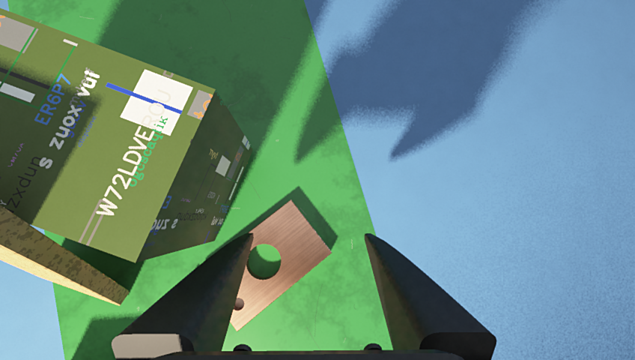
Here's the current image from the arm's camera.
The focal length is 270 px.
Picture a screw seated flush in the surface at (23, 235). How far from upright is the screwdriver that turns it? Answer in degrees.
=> 90°
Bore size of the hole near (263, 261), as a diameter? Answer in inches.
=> 0.9 inches
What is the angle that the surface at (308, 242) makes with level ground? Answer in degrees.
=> 0°
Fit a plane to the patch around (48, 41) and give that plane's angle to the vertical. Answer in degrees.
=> 90°
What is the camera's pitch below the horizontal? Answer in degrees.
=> 81°
